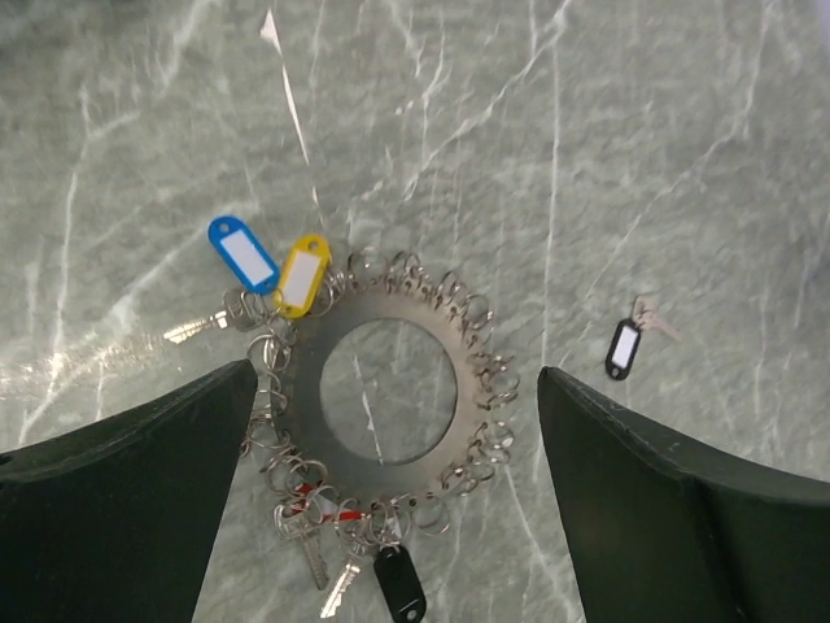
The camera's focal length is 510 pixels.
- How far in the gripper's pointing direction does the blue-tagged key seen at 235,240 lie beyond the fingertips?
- 126 mm
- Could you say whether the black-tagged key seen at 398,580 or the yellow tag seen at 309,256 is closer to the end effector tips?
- the yellow tag
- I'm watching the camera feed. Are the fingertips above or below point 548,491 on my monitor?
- above
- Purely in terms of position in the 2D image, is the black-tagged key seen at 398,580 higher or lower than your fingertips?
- lower
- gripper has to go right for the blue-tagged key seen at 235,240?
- no
